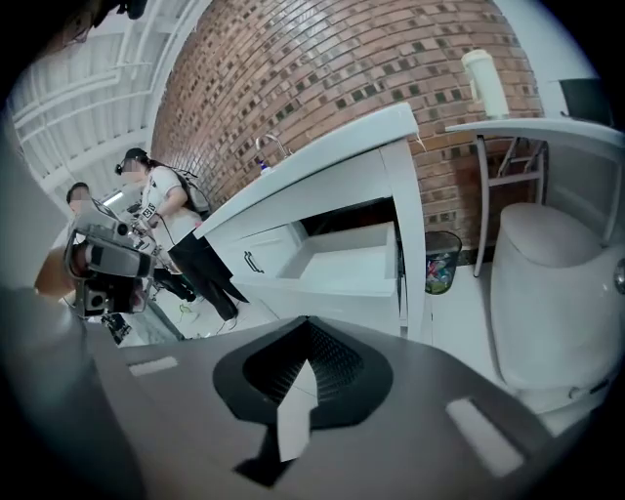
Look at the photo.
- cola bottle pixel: Not visible
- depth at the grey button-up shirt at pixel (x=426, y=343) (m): Not in this picture
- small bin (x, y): (x=442, y=266)
